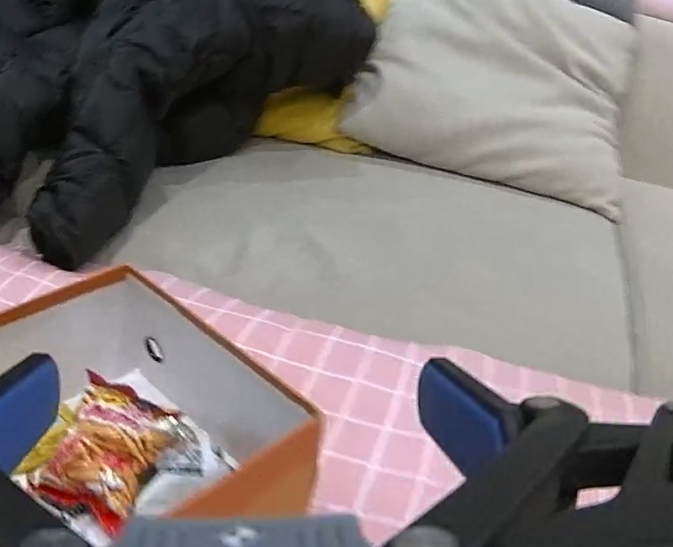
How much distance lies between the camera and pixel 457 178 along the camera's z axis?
2.979 ft

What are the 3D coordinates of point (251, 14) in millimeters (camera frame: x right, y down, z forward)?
(-108, -345, 788)

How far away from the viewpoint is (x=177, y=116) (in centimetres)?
84.7

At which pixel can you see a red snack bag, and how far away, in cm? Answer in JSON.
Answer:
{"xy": [115, 448], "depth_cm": 35.6}

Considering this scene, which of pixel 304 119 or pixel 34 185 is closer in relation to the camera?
pixel 34 185

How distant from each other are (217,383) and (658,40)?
1.050 m

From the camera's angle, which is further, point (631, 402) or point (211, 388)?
point (631, 402)

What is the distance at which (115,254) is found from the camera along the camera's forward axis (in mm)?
702

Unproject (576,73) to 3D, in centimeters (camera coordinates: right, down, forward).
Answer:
(40.4, -31.5, 94.9)

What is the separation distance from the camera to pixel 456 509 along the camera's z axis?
6.9cm

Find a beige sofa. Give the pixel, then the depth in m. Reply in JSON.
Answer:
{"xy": [418, 238], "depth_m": 0.773}

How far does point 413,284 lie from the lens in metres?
0.703

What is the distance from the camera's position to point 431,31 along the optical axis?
93.7 cm

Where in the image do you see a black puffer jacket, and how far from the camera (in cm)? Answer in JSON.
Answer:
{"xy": [115, 87], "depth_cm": 68.8}

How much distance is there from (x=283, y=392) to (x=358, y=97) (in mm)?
632

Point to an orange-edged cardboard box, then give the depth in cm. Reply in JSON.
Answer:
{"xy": [275, 448], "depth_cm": 34.7}

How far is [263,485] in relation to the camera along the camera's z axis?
35.2cm

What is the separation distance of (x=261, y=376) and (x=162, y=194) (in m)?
0.487

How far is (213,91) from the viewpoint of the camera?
2.809 ft

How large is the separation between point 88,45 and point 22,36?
0.182 m

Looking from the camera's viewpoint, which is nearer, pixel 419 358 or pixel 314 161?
pixel 419 358

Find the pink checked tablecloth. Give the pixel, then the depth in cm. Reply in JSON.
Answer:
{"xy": [334, 356], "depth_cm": 59.1}
